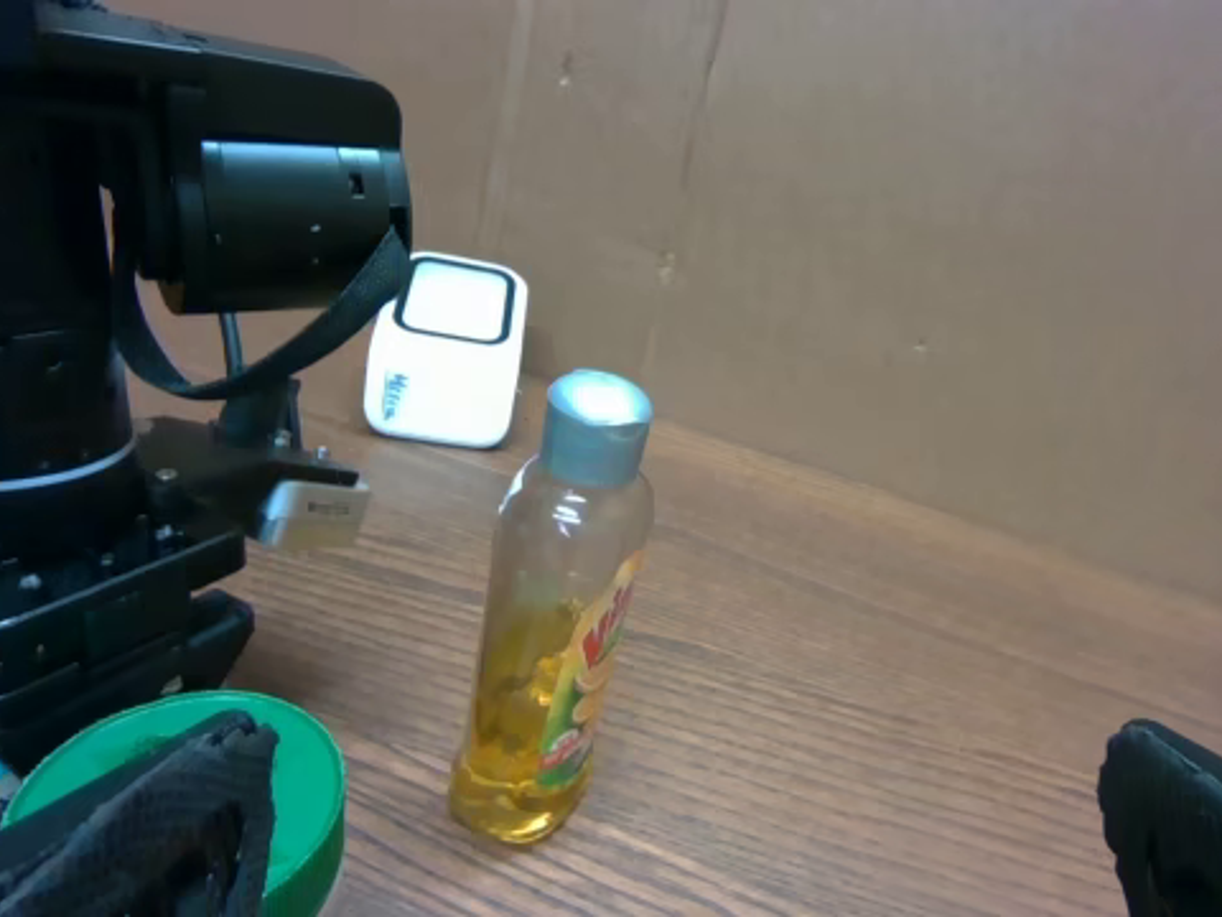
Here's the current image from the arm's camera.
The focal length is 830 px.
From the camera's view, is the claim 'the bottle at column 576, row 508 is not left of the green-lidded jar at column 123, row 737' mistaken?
no
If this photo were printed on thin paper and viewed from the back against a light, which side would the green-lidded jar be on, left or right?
right
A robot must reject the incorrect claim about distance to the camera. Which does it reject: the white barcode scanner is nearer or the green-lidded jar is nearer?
the white barcode scanner is nearer
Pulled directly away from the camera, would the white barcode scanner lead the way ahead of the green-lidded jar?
yes
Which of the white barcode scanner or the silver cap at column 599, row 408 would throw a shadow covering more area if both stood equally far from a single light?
the white barcode scanner
